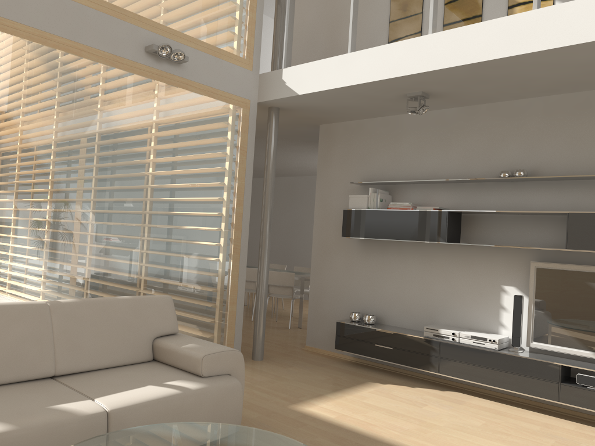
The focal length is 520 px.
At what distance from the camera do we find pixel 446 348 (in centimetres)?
468

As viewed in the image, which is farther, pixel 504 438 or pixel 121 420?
pixel 504 438

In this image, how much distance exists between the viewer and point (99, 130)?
409 centimetres

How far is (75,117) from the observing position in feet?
13.0

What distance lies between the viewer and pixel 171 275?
464cm

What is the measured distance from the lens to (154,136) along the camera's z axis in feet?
14.7

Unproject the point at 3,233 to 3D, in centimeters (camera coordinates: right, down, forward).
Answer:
(-205, 7, 359)

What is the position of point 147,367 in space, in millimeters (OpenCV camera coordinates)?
(-960, 922, 3292)

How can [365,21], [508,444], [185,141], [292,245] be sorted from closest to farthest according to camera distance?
[508,444] < [185,141] < [365,21] < [292,245]

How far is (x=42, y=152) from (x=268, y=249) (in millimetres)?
2435

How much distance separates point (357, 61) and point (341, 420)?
2987 millimetres

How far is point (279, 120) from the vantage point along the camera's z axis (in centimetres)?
613

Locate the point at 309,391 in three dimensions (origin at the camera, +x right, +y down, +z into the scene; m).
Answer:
(0.10, 1.45, 4.44)

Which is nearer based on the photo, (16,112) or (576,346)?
(16,112)

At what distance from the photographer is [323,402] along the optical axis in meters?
4.16

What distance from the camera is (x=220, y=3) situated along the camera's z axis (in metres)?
4.97

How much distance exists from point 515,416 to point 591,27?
115 inches

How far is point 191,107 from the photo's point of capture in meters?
4.75

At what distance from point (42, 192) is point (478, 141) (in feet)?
12.5

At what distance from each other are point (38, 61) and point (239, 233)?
7.73ft

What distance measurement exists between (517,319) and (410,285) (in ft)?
3.74

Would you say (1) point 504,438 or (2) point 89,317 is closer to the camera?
(2) point 89,317

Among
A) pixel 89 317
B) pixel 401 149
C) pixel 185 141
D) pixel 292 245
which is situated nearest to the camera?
pixel 89 317
